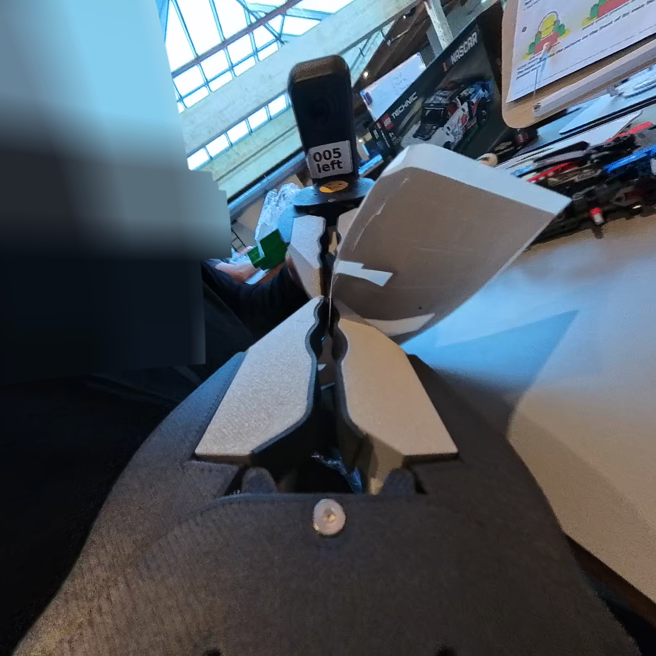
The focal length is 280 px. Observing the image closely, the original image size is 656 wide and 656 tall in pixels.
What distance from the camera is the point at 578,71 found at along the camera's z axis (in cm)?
43.0

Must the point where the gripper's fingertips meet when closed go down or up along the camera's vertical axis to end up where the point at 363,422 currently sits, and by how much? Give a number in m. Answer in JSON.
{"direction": "down", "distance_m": 0.039}

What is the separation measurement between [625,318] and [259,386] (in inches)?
9.03

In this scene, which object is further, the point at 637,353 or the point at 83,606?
the point at 637,353

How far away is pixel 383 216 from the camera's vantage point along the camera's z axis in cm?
9.9

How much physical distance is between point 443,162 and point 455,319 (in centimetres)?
21.4

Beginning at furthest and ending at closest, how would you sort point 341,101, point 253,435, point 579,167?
point 579,167
point 341,101
point 253,435

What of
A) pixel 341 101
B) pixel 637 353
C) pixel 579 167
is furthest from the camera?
pixel 579 167

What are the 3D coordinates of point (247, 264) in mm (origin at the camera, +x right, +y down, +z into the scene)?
(-396, -311, 1360)

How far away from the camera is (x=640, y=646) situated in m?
0.090

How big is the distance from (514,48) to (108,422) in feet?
2.673

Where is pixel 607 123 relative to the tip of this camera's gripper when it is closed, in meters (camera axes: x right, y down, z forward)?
(0.424, -0.297, 0.265)

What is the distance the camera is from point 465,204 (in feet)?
0.305

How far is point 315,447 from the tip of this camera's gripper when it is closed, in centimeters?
16.8

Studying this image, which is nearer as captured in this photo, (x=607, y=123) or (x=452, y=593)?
(x=452, y=593)

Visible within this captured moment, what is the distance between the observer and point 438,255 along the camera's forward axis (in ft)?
0.366

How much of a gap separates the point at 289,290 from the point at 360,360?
29.3cm

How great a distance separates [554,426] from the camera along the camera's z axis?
0.493ft

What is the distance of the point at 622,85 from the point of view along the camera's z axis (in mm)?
528

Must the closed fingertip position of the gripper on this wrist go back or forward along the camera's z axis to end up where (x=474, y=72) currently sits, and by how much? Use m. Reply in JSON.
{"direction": "forward", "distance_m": 0.438}

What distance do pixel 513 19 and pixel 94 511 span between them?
873 millimetres

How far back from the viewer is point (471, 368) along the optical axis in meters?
0.215

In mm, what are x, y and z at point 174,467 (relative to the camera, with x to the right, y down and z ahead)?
(-34, 31, 62)

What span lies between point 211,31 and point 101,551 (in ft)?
24.035

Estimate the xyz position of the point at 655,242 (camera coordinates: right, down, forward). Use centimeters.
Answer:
(24.6, -6.4, 20.6)

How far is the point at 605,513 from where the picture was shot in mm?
114

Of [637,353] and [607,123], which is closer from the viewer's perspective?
[637,353]
